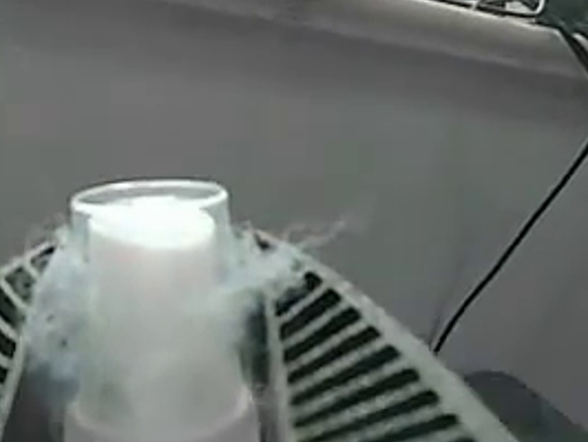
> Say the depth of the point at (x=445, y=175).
Roughly 67.4 centimetres.
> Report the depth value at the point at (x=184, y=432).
Roughly 12.1 centimetres.
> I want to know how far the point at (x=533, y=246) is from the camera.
Roughly 76.0 centimetres.
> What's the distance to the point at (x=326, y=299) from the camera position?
Roughly 12.0 centimetres.
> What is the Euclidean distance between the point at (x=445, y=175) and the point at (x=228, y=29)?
Roughly 21.5 centimetres.
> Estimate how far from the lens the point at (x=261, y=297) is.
Roughly 12.1 centimetres.
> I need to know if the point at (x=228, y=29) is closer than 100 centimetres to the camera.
Yes.
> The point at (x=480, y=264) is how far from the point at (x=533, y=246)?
Roughly 5.2 centimetres.
